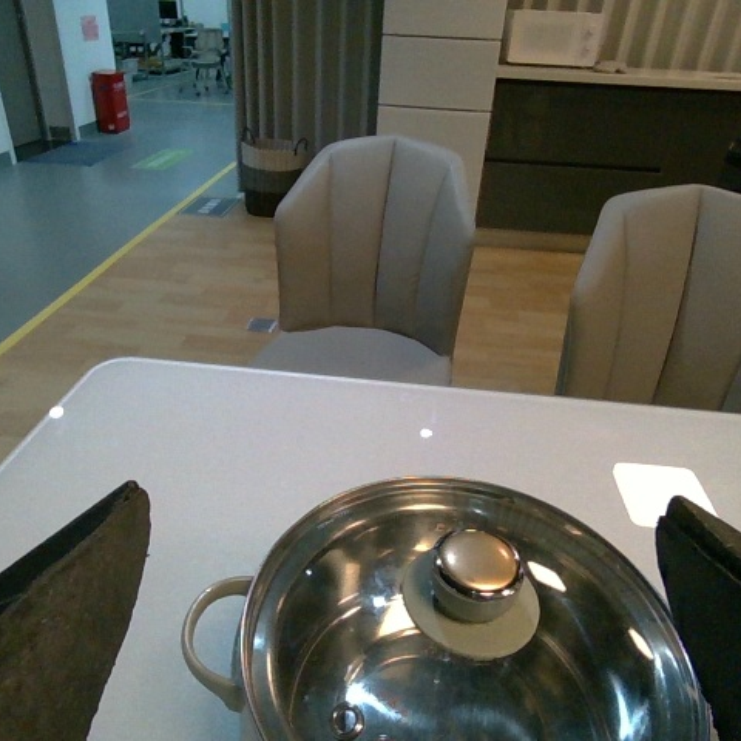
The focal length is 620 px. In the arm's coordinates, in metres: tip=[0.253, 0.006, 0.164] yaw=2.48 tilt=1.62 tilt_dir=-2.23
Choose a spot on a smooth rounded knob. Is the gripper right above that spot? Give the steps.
Smooth rounded knob: at (473, 570)
Going straight down, the gripper lands: below the picture
Error right in the picture ≈ 0.057 m
Error up in the picture ≈ 0.140 m
Picture right, in the arm's axes = (cos(yaw), sin(yaw)) = (cos(2.48), sin(2.48)) = (-0.789, 0.614)
Picture up, in the arm's axes = (-sin(yaw), cos(yaw)) = (-0.614, -0.789)
Move = error right × picture right + error up × picture up = 0.057 × (-0.789, 0.614) + 0.140 × (-0.614, -0.789) = (-0.131, -0.075) m
Goal = tip + move = (0.253, 0.006) + (-0.131, -0.075) = (0.122, -0.069) m
Distance to move = √((-0.131)² + (-0.075)²) = 0.151 m
Lined up (within 0.02 m)? 0.151 ≥ 0.02, so no
